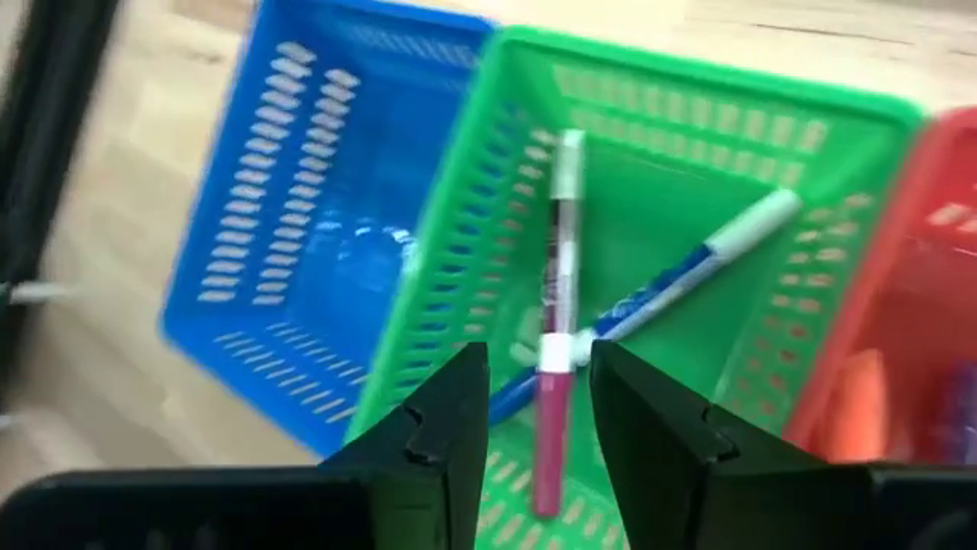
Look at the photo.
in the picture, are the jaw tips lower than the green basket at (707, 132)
yes
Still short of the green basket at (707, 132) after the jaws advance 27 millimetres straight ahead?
yes
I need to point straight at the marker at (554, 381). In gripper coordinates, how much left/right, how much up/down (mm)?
9 millimetres to the right, then 36 millimetres down
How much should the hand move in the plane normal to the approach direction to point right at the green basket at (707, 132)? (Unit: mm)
51 millimetres to the right, then 45 millimetres up
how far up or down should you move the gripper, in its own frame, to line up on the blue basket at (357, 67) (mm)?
66 millimetres up
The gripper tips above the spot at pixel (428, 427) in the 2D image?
yes
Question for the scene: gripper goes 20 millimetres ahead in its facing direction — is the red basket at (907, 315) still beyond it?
yes
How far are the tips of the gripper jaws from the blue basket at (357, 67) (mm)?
183 millimetres
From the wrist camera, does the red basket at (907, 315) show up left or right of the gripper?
right
